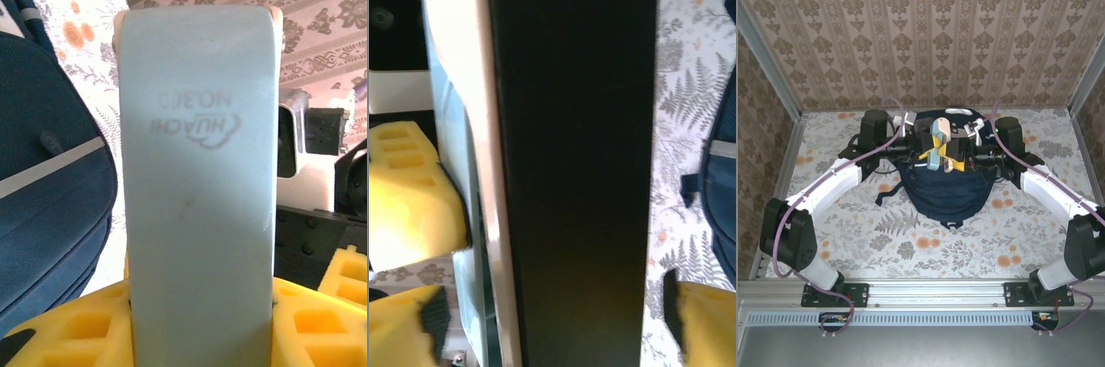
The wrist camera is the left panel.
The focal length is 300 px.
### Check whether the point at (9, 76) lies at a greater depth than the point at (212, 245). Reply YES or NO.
YES.

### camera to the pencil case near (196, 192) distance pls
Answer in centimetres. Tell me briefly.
6.5 centimeters or so.

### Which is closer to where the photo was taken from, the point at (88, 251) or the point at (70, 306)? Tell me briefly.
That's the point at (70, 306).

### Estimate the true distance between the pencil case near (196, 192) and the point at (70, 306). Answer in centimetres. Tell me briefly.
Around 4.3 centimeters.

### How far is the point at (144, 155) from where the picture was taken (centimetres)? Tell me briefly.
Close to 6.6 centimeters.

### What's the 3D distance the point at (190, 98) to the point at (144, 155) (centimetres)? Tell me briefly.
About 1.6 centimeters, straight-line.

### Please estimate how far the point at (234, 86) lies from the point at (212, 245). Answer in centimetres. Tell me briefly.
3.5 centimeters or so.

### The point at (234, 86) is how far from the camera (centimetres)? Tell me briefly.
It's about 6.3 centimeters away.

